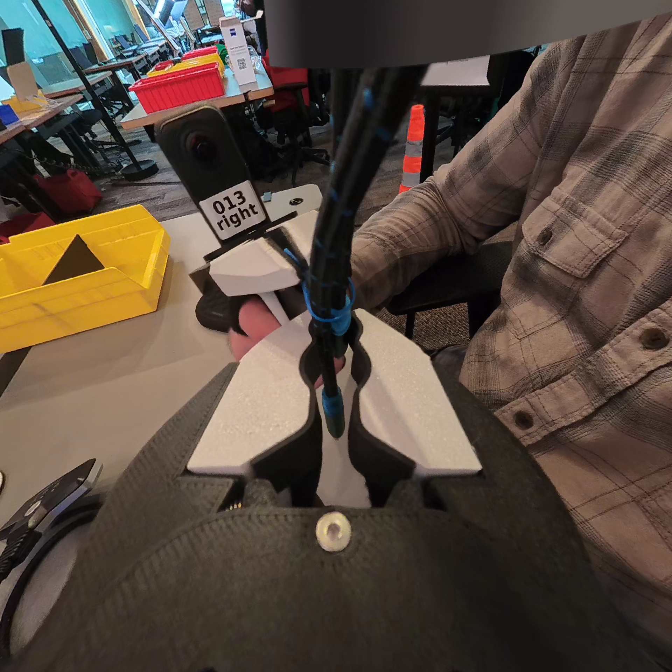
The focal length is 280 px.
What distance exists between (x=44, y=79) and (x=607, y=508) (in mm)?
7124

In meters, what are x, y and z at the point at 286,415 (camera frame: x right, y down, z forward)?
(-0.013, 0.021, 0.075)

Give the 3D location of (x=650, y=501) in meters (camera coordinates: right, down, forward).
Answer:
(0.188, 0.099, 0.169)

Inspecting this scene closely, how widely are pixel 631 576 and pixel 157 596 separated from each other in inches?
11.55

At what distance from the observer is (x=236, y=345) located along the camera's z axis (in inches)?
6.90

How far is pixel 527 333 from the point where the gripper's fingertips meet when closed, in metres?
0.20

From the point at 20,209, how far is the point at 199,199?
14.376ft

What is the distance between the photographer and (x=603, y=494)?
0.609 ft

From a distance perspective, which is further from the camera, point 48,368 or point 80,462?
point 48,368

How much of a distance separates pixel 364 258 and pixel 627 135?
0.22 metres

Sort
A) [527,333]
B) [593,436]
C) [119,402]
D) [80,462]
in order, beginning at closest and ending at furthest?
[593,436], [527,333], [80,462], [119,402]

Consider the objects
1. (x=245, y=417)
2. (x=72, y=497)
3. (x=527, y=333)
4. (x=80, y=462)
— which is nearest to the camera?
(x=245, y=417)

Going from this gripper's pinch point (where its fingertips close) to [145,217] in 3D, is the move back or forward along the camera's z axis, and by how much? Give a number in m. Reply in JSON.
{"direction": "forward", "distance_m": 0.422}

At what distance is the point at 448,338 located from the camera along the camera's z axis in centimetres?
125.5

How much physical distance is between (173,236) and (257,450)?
0.75m

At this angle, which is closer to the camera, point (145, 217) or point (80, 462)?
point (80, 462)

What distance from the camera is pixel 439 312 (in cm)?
136.3

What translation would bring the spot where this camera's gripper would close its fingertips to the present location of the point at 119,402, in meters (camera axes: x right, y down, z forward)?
(-0.299, 0.102, 0.247)

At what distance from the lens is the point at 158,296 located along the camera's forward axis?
503mm

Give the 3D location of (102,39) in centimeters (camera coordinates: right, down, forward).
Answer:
(-396.4, -503.5, 479.1)

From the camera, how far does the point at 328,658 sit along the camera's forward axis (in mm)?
37

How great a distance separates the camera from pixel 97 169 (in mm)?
3204

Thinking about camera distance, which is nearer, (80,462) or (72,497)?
(72,497)

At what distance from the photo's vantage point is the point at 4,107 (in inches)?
88.21

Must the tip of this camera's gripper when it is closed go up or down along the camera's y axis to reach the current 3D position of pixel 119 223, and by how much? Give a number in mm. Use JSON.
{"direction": "up", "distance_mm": 213}

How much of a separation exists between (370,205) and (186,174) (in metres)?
2.16

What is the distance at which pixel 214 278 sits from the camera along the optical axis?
0.415 feet
